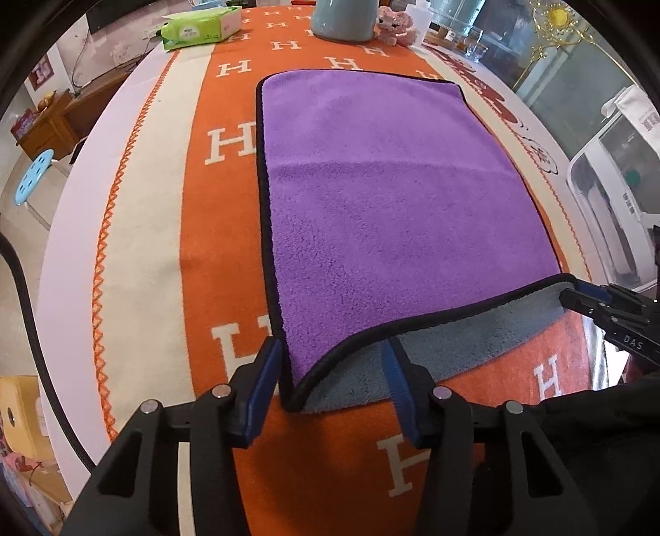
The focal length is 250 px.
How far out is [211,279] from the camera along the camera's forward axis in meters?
0.144

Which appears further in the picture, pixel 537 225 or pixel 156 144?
pixel 537 225

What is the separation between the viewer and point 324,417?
0.127m

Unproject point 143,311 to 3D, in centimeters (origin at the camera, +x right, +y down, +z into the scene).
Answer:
(-11.8, 2.0, 13.0)

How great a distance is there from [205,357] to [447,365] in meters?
0.142

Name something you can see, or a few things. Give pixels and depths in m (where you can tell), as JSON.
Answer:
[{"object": "green tissue pack", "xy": [198, 29]}, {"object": "purple towel", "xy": [371, 198], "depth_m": 0.174}, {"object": "blue stool", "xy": [32, 177]}, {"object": "teal jar", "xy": [342, 20]}, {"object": "pink toy", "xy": [395, 24]}]

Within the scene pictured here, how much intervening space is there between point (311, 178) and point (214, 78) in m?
0.227

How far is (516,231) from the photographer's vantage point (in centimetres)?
19.2

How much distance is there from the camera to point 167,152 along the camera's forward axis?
172mm

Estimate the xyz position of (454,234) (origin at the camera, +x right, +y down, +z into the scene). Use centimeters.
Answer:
(9.7, -3.5, 17.6)

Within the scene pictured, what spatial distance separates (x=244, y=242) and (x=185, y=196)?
0.065 metres

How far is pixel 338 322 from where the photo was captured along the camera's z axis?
0.142m

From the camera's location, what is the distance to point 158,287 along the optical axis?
0.448 ft

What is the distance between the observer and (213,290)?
14.1cm

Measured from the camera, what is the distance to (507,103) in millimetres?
340

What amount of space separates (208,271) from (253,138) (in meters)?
0.123

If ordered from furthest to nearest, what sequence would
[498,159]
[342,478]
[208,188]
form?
1. [498,159]
2. [208,188]
3. [342,478]

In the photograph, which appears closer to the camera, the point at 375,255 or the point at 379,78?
the point at 375,255
